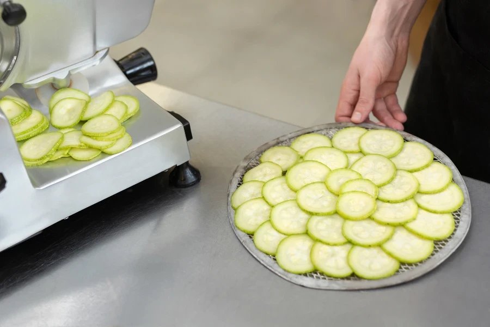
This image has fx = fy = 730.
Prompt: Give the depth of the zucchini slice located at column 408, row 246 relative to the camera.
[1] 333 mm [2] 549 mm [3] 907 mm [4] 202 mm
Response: [3] 907 mm

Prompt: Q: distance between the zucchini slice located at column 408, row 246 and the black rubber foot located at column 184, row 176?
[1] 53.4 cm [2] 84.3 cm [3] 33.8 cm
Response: [3] 33.8 cm

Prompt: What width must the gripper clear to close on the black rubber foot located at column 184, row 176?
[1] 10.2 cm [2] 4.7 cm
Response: [2] 4.7 cm

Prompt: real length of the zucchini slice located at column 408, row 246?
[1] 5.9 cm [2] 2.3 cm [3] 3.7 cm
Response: [1] 5.9 cm

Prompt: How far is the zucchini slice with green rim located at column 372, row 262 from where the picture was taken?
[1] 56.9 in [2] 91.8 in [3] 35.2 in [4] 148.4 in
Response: [3] 35.2 in

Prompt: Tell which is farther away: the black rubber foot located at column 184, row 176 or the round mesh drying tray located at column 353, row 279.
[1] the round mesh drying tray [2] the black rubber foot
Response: [2] the black rubber foot

